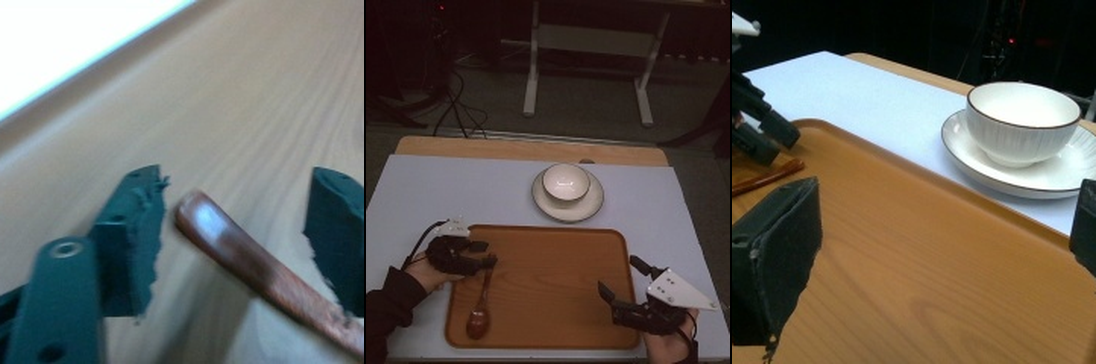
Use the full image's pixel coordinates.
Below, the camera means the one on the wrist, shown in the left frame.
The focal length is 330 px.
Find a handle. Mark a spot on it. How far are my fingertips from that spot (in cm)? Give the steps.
Where the fingertips would meet: at (234, 201), depth ≈ 11.2 cm
Handle: at (248, 263), depth ≈ 9.9 cm
Forward = object depth - fingertip depth = 9.9 - 11.2 = -1.3 cm
Right of the fingertips ≈ 0.3 cm
Down from the fingertips ≈ 1.8 cm
Total distance = √(forward² + right² + down²) = √((-1.3)² + 0.3² + 1.8²) = 2.2 cm
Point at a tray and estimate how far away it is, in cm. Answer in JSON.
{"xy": [307, 97], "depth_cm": 18.3}
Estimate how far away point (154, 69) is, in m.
0.167
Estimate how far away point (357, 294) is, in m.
0.075
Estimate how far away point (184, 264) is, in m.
0.111
